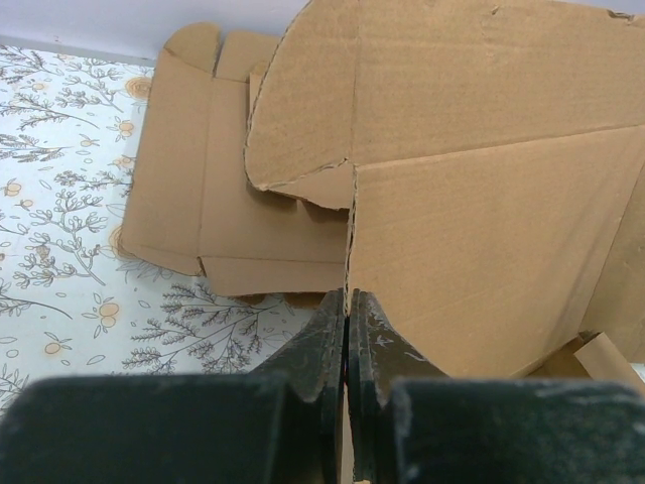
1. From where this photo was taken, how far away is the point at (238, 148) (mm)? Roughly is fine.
458
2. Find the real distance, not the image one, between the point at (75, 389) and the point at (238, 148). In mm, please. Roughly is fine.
442
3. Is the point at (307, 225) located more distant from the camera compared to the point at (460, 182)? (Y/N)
Y
